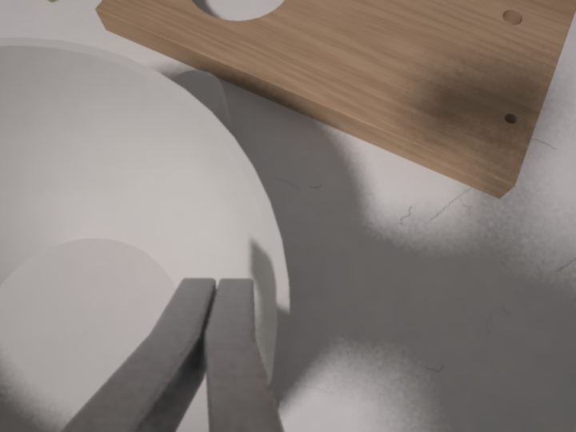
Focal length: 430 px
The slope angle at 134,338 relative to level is 0 degrees.
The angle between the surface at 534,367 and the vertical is 90 degrees.
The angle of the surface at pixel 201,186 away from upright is 27 degrees.
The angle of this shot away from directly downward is 20 degrees.
